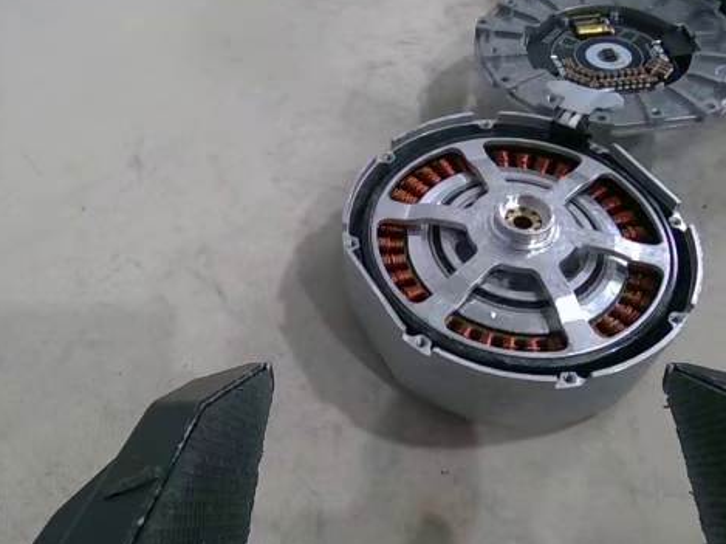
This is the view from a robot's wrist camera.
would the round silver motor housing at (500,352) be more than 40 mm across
yes
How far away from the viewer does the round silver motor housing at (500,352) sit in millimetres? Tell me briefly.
I'd say 144 mm.
